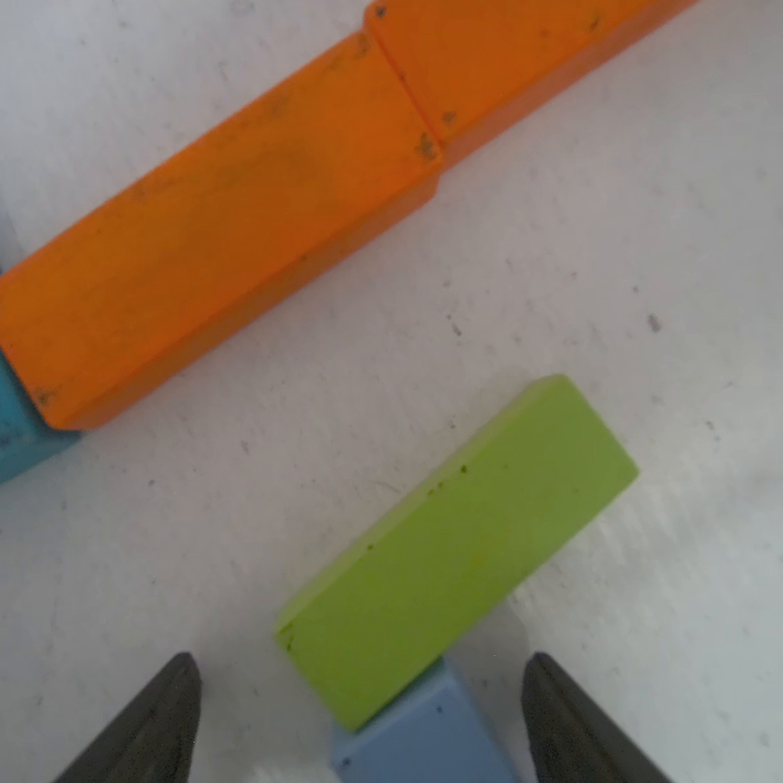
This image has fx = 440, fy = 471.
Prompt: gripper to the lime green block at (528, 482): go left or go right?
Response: right

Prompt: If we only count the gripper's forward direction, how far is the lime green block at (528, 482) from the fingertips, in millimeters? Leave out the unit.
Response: 7

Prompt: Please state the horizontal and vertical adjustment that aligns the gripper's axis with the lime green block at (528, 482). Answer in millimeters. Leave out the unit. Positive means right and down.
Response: [36, -40]

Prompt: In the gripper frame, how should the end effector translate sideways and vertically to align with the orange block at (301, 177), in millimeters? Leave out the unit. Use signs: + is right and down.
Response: [-7, -88]

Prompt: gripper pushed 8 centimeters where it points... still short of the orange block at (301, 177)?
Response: no

